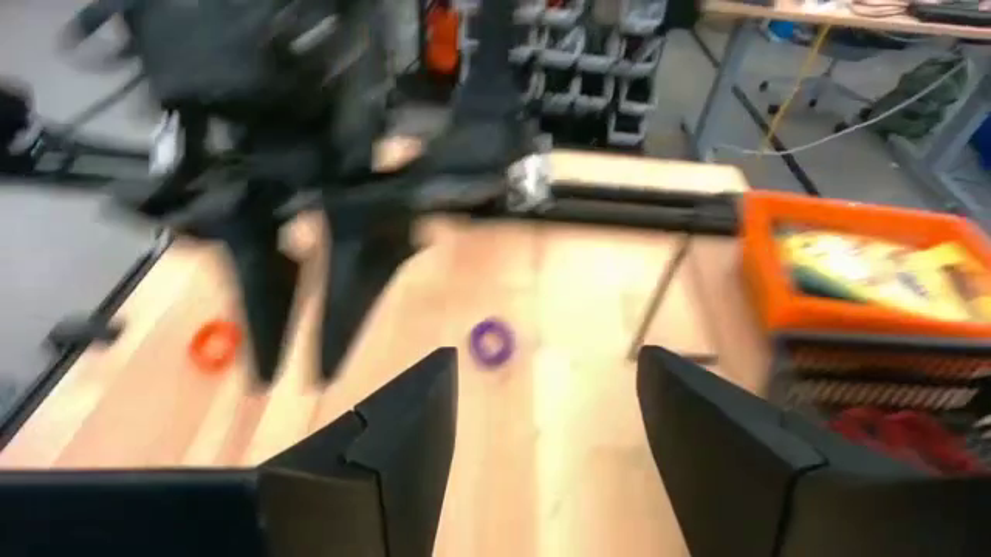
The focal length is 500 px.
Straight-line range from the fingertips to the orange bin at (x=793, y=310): 0.207 metres.
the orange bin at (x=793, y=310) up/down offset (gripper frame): 0.049 metres down.
